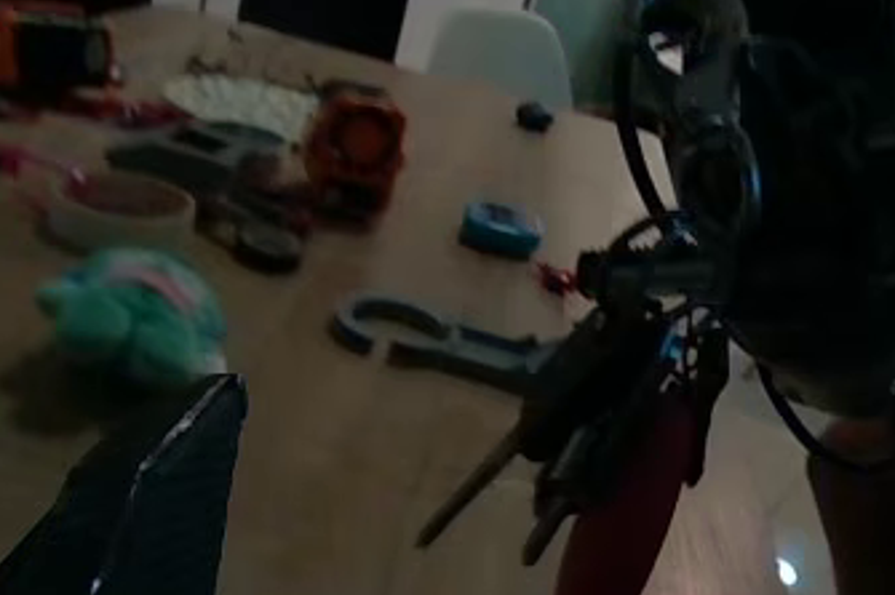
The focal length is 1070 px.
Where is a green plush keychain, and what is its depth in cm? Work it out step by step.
Position in the image: (137, 313)
Edges: (52, 318), (223, 318)
Size in the image = 223 − 52 = 171 px
Actual size ≈ 7.6 cm
Depth = focal length × actual size / size in the image = 1070 × 7.6 / 171 = 47.6 cm
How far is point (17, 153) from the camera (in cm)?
66.6
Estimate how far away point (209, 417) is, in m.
0.09
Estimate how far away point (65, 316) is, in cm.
43.1
